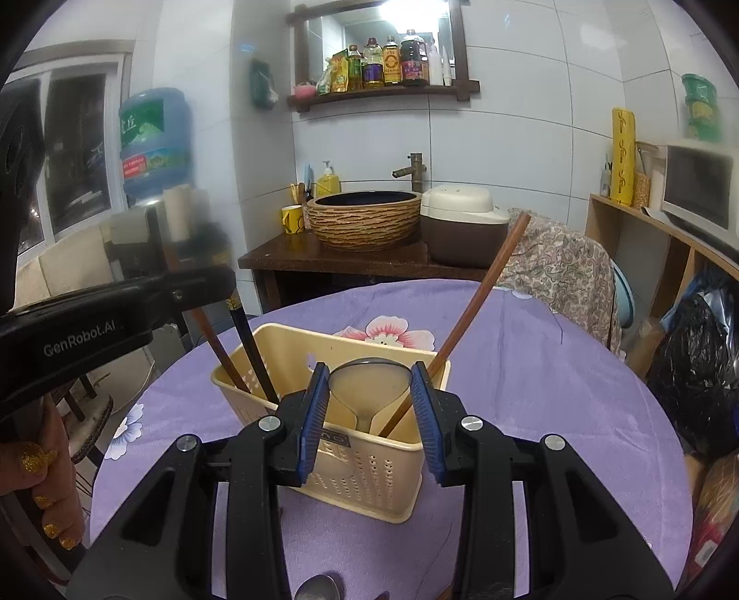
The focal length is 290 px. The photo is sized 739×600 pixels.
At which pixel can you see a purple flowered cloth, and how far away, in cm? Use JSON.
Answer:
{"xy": [531, 393], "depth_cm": 30.7}

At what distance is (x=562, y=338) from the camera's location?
385 millimetres

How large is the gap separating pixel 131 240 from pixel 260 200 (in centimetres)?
50.2

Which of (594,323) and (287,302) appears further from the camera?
(287,302)

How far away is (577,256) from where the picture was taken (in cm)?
58.7

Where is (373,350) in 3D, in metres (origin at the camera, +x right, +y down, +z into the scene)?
(0.003, 0.035, 0.188)

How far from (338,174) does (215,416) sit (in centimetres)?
105.8

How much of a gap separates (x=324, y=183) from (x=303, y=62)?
1.950ft

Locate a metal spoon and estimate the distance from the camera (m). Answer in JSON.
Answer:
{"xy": [370, 388], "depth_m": 0.123}

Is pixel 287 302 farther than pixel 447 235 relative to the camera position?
Yes

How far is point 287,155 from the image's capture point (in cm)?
106.5

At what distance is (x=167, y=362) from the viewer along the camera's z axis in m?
0.937

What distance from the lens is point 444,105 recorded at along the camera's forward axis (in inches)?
34.59

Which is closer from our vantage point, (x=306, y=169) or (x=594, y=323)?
(x=594, y=323)

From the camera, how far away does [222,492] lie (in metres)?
0.210

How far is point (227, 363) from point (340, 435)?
92 millimetres

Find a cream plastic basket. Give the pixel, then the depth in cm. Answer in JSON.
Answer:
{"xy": [370, 462], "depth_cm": 13.7}

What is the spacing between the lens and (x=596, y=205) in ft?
2.782

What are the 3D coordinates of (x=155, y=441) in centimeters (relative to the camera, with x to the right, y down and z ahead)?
(-27.3, 18.4, 25.1)

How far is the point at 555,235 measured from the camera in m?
0.597
